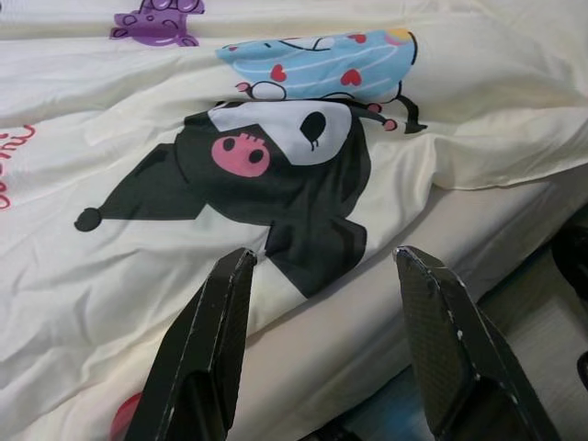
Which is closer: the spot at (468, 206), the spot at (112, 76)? The spot at (468, 206).
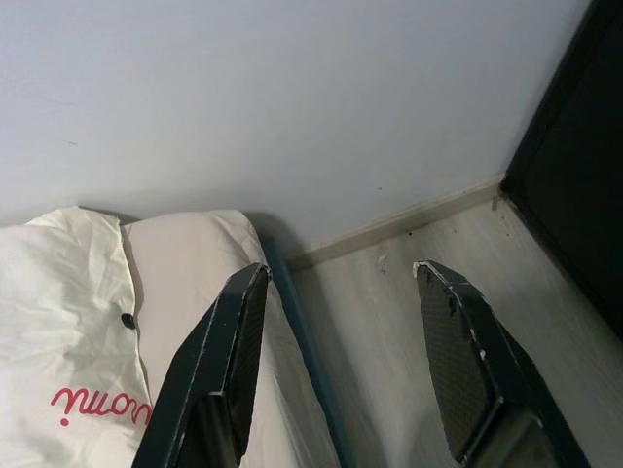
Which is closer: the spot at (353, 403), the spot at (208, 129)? The spot at (208, 129).
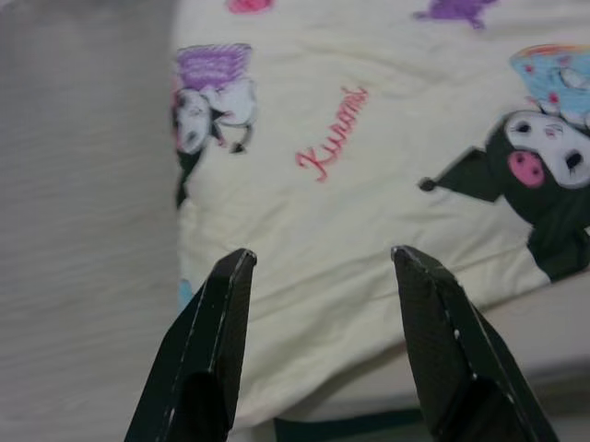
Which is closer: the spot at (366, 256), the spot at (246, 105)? The spot at (366, 256).
